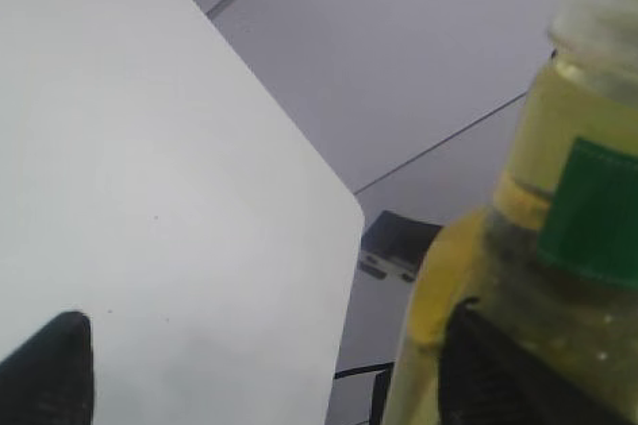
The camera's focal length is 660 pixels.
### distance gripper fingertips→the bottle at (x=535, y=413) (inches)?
1.9

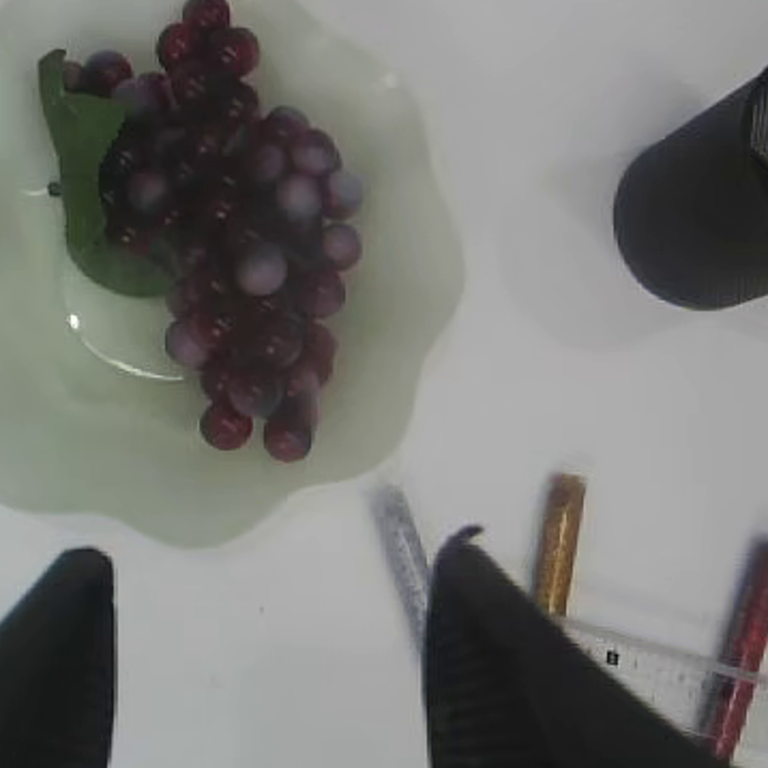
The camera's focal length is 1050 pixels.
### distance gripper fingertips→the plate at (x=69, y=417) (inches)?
11.7

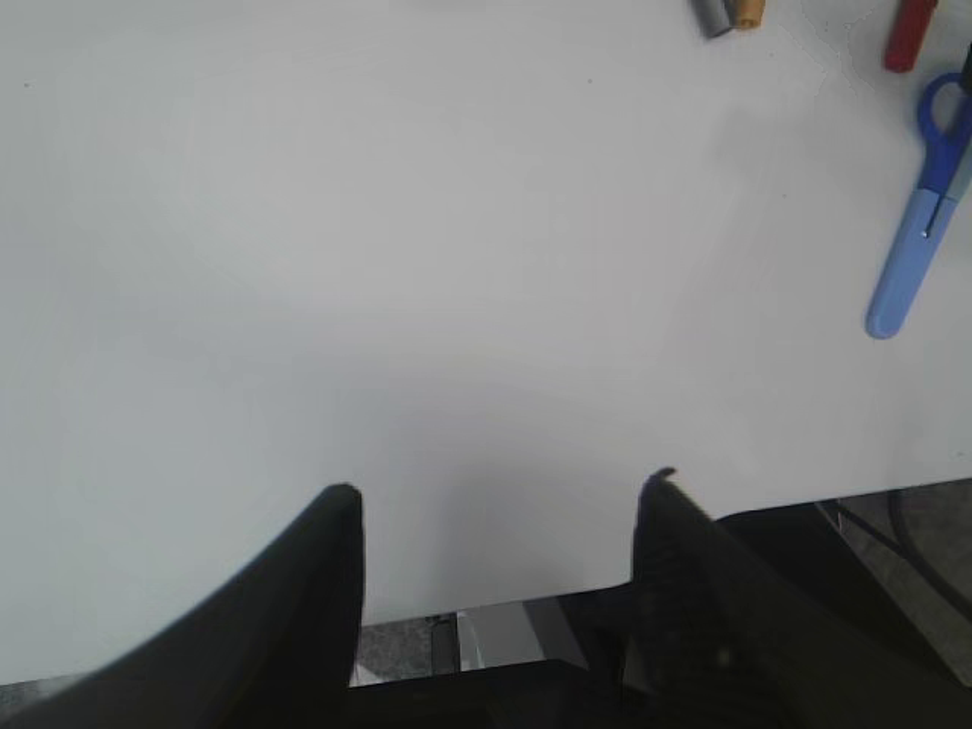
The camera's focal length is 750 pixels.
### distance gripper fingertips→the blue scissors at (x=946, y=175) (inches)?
12.6

